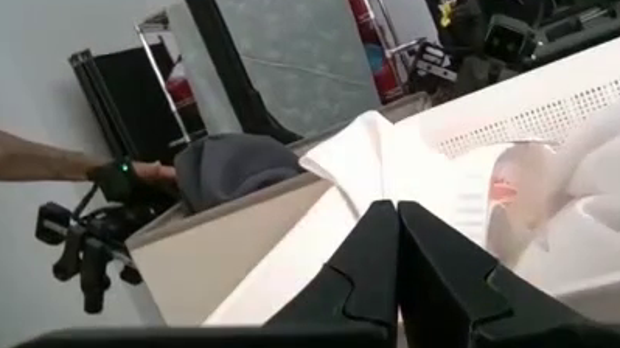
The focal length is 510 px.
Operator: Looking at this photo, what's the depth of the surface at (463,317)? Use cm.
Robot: 6.2 cm or so.
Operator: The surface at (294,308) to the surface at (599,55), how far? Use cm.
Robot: About 30.5 cm apart.
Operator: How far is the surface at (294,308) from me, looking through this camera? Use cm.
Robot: 6.4 cm or so.
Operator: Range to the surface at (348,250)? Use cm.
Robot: It's 8.0 cm away.
